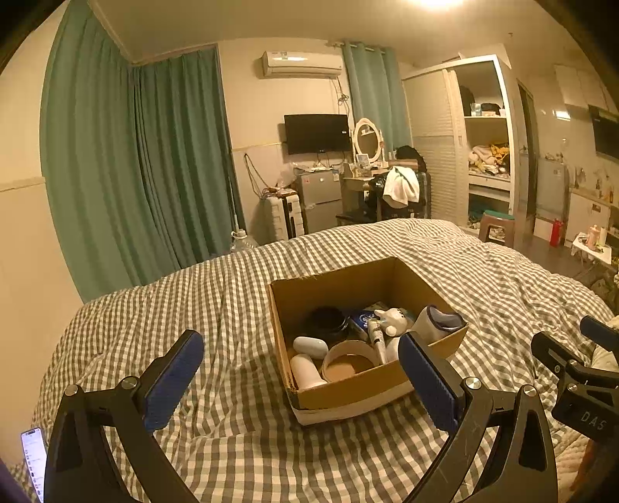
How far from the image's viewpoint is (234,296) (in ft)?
1.75

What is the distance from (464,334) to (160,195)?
250.1cm

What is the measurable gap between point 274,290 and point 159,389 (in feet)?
0.91

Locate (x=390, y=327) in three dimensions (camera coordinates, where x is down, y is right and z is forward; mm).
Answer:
(88, 126, 308)

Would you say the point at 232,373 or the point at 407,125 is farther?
the point at 407,125

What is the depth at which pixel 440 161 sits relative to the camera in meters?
2.31

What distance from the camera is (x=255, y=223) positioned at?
2.44 m

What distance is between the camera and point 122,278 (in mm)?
1178

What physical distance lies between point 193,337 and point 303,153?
253.5cm

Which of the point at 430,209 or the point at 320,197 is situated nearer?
the point at 320,197

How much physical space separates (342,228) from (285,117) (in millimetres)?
1910

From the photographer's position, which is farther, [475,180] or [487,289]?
[475,180]

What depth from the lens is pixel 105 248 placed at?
3.374 ft

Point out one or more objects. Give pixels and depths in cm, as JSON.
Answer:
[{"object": "open brown cardboard box", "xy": [348, 391], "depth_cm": 20.0}]

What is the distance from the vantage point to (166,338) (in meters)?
0.42

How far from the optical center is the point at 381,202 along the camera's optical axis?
62.47 inches

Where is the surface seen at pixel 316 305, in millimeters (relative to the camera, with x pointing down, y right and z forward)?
(65, 26, 377)

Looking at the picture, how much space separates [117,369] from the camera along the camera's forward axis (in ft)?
1.05
